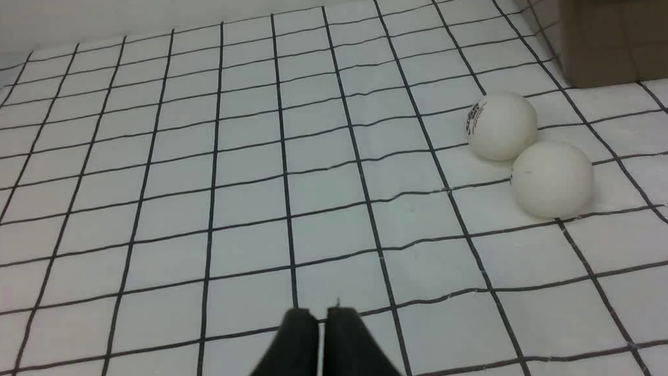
Input: Report the depth difference of the spot at pixel [588, 2] with respect to the spot at pixel [439, 361].
Output: Roughly 8.6 cm
Input: Looking at this photo, what's the depth of the spot at pixel [253, 40]?
Output: Roughly 53.4 cm
Input: Tell me if the spot at pixel [600, 201] is nearer to the camera than 18 cm. (Y/N)
Output: N
Input: Say whether the spot at pixel [522, 310] is located less than 21 cm from the camera that shot this. (Y/N)
Output: N
Input: Roughly how far is the spot at pixel [658, 320] from the spot at pixel [46, 232] in the actual scene?
Output: Roughly 34.8 cm
